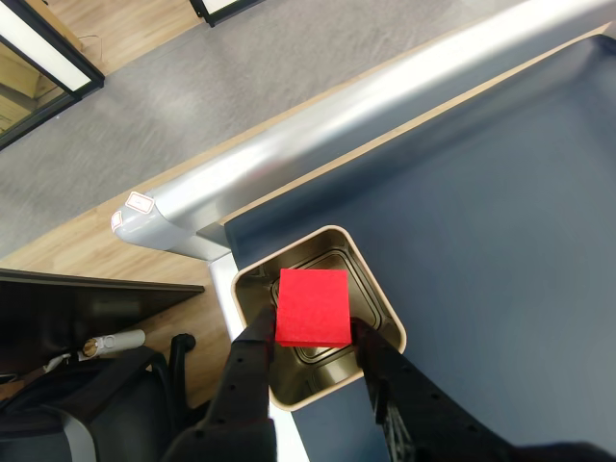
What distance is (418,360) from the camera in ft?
0.544

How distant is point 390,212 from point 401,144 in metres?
0.055

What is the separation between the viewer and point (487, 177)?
0.175 m

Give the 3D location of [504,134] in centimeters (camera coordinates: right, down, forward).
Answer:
(15.3, -7.3, 17.6)

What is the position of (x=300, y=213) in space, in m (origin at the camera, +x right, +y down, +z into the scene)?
(0.000, -0.014, 0.193)

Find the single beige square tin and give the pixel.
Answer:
[384,305]

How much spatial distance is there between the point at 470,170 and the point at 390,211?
2.59 inches

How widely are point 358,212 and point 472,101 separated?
123 mm

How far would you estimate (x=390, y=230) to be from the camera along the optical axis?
0.594ft

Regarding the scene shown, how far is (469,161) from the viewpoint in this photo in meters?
0.178

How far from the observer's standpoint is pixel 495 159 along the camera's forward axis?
0.577 feet

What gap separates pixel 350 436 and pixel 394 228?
0.148 m

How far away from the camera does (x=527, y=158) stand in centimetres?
17.3

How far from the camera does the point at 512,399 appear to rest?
0.152 m

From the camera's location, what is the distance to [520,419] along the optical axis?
5.88 inches
